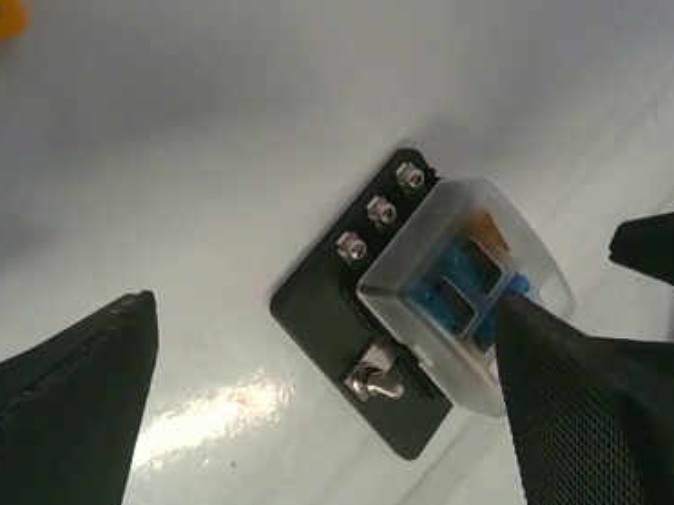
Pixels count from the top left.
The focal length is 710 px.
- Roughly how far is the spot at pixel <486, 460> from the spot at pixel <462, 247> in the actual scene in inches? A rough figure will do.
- 4 inches
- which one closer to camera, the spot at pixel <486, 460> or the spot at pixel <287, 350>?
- the spot at pixel <287, 350>
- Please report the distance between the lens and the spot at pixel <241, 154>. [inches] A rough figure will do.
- 8 inches
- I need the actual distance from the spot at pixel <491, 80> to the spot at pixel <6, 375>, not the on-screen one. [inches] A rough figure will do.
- 8 inches
